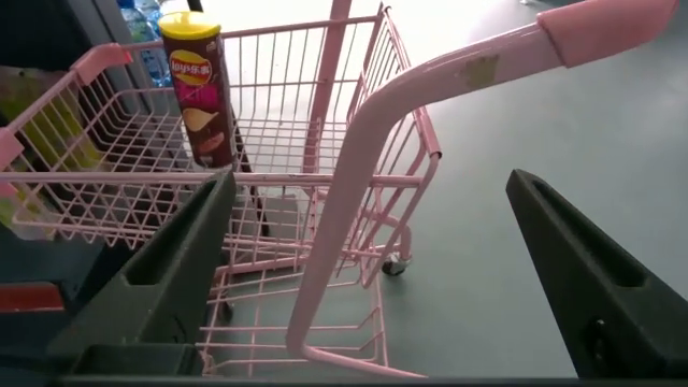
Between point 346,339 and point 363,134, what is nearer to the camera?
point 363,134

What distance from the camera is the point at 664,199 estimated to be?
1.21 metres

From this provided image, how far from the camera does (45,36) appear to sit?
523 mm

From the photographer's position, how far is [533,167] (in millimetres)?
1338

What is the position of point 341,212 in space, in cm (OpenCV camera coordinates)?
(-0.2, 1.4, 28.5)

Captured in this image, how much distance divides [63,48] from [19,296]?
371 mm

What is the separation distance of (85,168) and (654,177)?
172.6 cm

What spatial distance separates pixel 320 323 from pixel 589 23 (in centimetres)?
86.3

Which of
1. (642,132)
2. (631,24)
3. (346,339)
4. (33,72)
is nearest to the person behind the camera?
(631,24)

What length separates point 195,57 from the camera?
0.41 metres

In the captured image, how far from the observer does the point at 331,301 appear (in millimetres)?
955

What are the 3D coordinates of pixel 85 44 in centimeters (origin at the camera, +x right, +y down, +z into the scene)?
(-39.7, -23.2, 53.5)

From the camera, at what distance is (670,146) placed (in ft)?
4.59

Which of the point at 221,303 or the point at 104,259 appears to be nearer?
the point at 104,259

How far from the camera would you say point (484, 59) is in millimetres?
201

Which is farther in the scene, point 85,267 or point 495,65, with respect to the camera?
point 85,267

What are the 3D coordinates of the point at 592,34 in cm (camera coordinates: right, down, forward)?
(13.7, -8.8, 19.2)

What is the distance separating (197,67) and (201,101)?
4.7 cm

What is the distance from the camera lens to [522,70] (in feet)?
0.67

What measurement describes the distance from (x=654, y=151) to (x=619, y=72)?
61.0cm

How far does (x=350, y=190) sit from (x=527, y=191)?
167mm

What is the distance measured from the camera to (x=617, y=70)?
1.79m

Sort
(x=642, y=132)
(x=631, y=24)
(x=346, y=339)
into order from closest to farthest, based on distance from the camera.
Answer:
(x=631, y=24), (x=346, y=339), (x=642, y=132)
